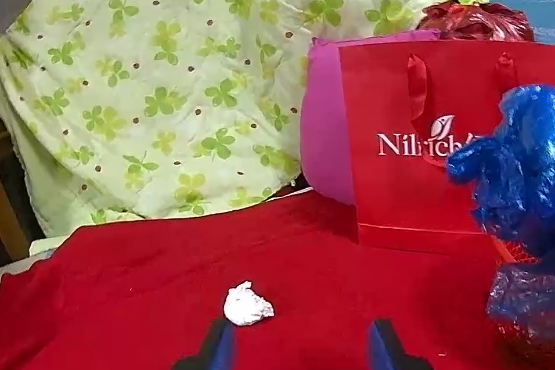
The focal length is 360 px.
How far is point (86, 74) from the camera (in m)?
0.89
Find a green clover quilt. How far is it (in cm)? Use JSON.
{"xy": [183, 58], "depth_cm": 97.1}
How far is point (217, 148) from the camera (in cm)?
101.9
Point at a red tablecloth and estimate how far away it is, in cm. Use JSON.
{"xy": [136, 296], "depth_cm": 62.9}
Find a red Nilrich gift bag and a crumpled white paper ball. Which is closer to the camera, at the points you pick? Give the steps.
Red Nilrich gift bag: at (444, 139), depth: about 43.9 cm
Crumpled white paper ball: at (248, 303), depth: about 49.3 cm
Comparison: 43.9 < 49.3
Closer: red Nilrich gift bag
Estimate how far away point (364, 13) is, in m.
0.67
